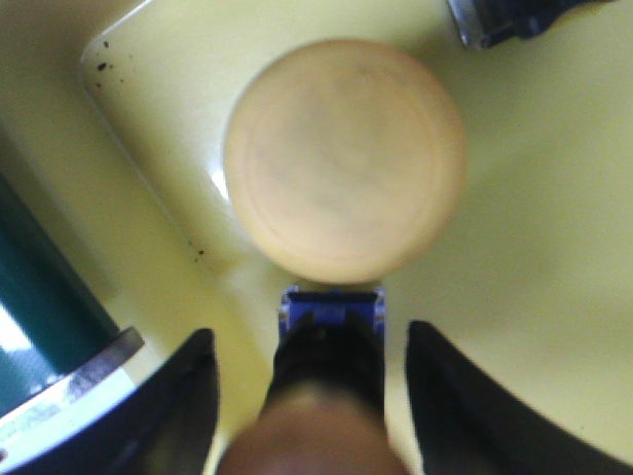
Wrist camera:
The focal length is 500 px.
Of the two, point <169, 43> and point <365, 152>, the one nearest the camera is point <365, 152>.
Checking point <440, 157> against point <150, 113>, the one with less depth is point <440, 157>.
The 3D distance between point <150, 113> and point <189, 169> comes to 2.0 cm.
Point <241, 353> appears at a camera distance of 16.3 cm.
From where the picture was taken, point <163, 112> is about 15.3 cm away.
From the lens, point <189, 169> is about 15.7 cm away.
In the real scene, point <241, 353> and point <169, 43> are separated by 9.7 cm, point to point.
